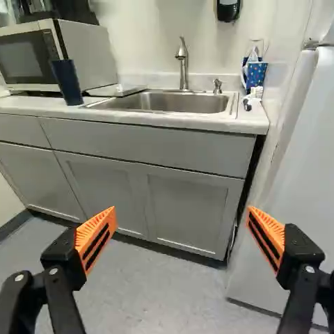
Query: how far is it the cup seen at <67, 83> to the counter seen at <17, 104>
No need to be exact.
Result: 13 in
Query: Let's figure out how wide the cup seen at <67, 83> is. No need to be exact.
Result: 3 in
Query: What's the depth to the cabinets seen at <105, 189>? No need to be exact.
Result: 32 in
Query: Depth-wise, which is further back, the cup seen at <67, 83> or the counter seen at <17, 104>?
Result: the counter
